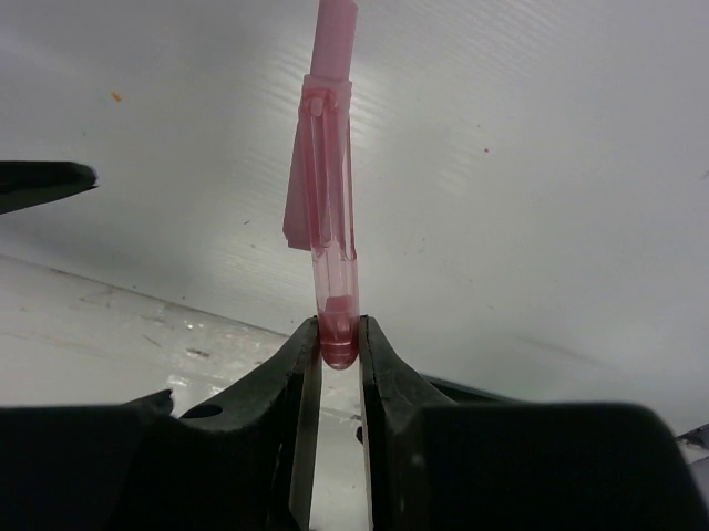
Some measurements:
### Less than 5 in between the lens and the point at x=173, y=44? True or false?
False

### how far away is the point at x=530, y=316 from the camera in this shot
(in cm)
That's 33.8 cm.

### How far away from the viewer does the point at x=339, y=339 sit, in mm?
Approximately 133 mm.

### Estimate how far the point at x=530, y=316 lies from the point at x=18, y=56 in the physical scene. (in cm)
They're about 34.6 cm apart.

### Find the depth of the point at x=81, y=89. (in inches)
It's 8.0 in away.

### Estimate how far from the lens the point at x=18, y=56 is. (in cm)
Roughly 19.3 cm.

